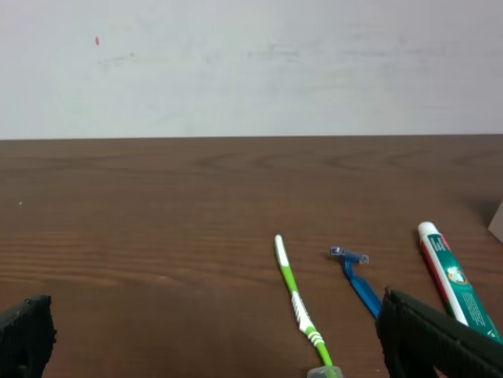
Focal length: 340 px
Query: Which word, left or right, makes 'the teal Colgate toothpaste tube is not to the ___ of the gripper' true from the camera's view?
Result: left
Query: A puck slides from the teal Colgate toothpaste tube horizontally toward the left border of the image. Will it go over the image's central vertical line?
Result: yes
